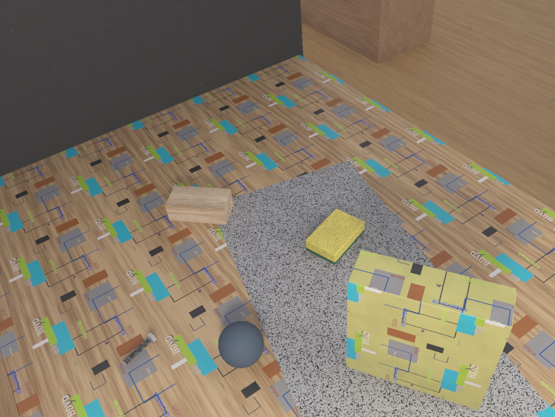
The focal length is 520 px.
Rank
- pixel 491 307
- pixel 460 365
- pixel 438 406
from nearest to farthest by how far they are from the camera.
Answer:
pixel 491 307 < pixel 460 365 < pixel 438 406

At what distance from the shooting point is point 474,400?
0.67 metres

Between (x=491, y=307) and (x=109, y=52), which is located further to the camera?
(x=109, y=52)

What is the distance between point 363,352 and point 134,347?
0.35 meters

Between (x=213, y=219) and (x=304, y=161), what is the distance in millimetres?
246

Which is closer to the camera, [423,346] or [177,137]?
[423,346]

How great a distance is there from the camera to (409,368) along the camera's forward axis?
68.3 centimetres

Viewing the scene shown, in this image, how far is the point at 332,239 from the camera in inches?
35.13

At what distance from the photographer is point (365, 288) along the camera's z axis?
60.5 cm

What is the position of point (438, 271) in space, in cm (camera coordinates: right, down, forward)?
(19.0, 7.4, 61.1)

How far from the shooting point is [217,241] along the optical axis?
3.114 feet

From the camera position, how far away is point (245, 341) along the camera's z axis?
0.72 meters

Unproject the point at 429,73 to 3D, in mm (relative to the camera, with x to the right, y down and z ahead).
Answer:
(725, -646, 2470)

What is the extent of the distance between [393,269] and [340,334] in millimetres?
209

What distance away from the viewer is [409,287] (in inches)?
23.56

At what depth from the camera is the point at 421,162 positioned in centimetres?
106.0

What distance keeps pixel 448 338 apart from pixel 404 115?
175.8 cm
